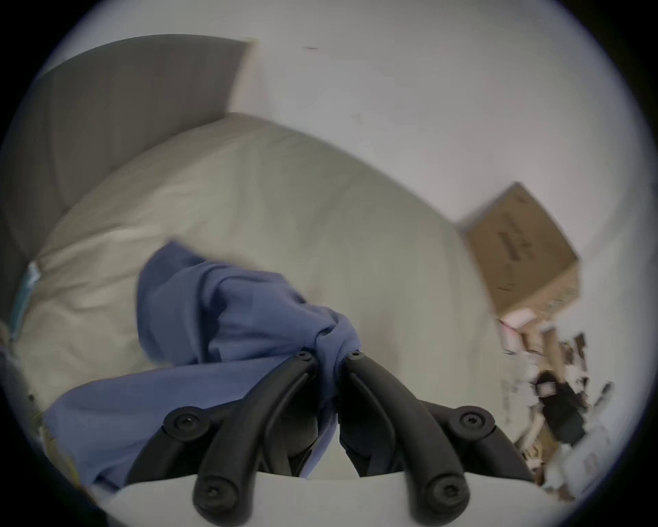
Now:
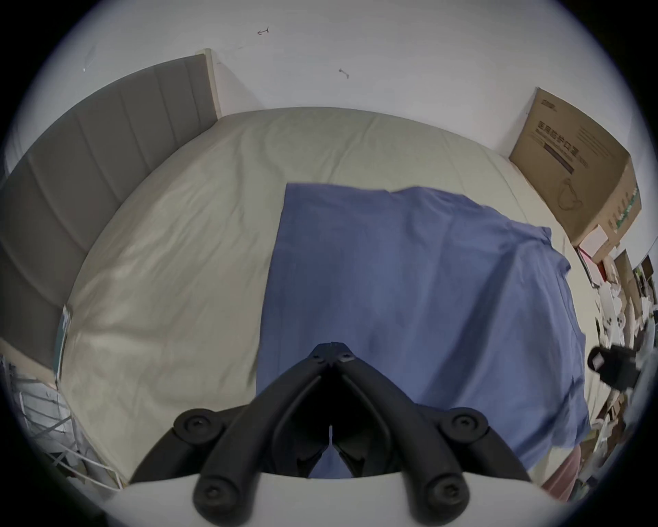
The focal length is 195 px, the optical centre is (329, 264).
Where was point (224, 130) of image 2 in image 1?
[232, 133]
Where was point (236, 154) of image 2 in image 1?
[240, 169]
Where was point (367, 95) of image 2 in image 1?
[368, 145]
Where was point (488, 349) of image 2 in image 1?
hidden
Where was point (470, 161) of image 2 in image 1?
[433, 233]
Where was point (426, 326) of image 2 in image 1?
hidden
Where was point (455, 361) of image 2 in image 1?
hidden
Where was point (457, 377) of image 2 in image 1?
hidden
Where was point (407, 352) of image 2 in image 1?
hidden
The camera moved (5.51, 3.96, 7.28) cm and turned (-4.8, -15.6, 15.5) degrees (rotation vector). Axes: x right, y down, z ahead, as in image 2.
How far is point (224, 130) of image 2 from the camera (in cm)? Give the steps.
In image 1: (232, 133)
Lens distortion: too large to triangulate
Depth ≈ 51.1 cm
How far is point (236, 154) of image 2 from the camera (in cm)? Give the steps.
In image 1: (240, 169)
Lens distortion: too large to triangulate
Depth ≈ 38.2 cm
